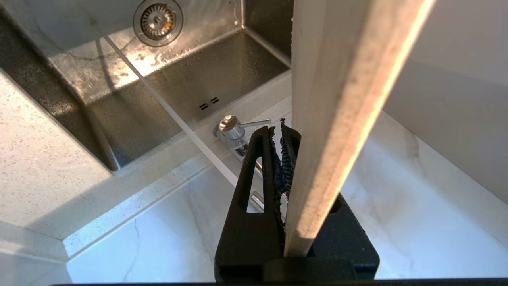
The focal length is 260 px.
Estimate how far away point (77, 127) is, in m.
0.450
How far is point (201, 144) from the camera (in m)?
0.403
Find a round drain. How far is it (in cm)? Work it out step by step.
Location: (157, 15)
Edge pixels: (133, 23), (182, 23)
Size in pixels = 182 − 133 = 49 px
Real size ≈ 11.3 cm
Distance = focal length × real size / size in pixels = 260 × 11.3 / 49 = 60.0 cm
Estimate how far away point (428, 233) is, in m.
0.563
